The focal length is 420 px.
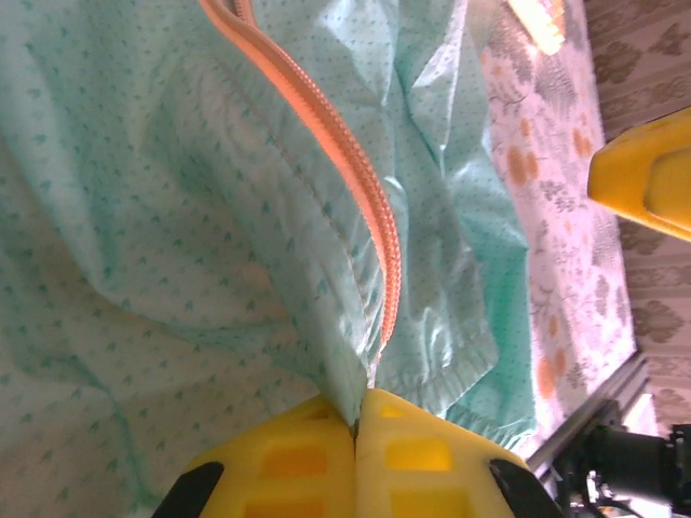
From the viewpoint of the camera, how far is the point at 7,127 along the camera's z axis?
109 mm

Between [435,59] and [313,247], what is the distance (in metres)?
0.200

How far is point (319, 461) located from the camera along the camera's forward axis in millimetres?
71

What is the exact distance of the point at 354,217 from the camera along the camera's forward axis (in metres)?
0.094

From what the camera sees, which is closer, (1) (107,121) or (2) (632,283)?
(1) (107,121)

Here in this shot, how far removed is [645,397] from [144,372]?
2.470 feet

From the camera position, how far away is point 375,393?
8.7cm

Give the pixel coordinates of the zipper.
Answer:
[365, 193]

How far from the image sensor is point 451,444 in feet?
0.224

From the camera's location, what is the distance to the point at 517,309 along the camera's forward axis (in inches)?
10.78

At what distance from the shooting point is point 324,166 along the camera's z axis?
0.094m

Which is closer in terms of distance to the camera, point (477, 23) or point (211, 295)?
point (211, 295)

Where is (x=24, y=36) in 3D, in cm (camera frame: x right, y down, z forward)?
(-9.1, -6.3, 11.7)

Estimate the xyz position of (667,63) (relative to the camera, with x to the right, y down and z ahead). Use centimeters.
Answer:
(48.1, -29.7, 62.9)

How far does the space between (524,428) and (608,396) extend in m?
0.334

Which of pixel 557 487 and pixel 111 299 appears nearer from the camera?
pixel 111 299

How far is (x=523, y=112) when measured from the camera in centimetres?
42.8

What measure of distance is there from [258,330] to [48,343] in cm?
5.7
